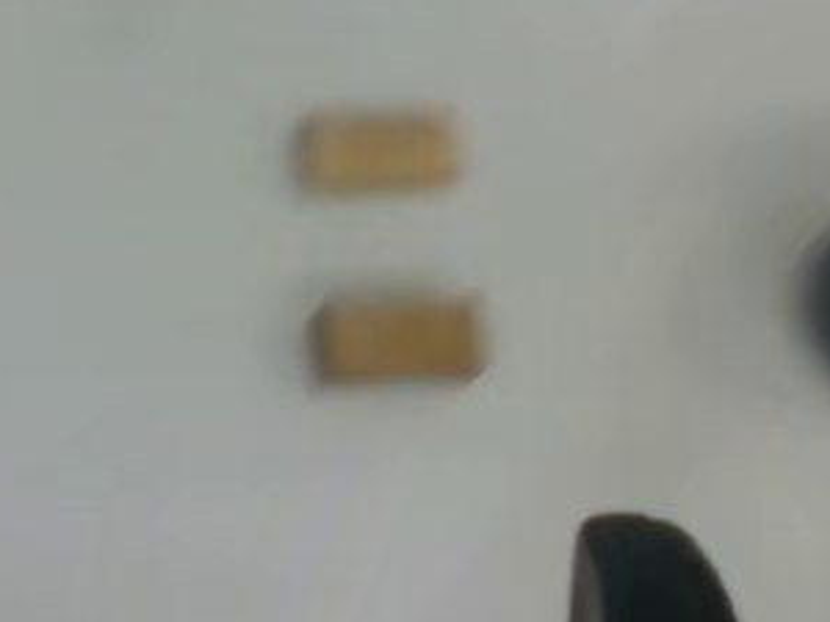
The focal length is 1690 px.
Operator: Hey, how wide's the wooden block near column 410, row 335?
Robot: 3.2 cm
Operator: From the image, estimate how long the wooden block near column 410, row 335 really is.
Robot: 6.4 cm
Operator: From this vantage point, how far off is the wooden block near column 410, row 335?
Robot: 63.7 cm
